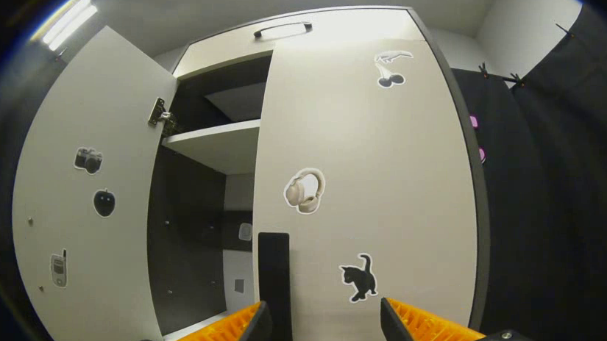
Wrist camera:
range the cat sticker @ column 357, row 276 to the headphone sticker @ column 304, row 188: 12.0 cm.
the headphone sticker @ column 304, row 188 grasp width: 4.1 cm.
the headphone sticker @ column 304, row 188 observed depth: 25.3 cm.
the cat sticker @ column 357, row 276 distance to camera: 22.3 cm.
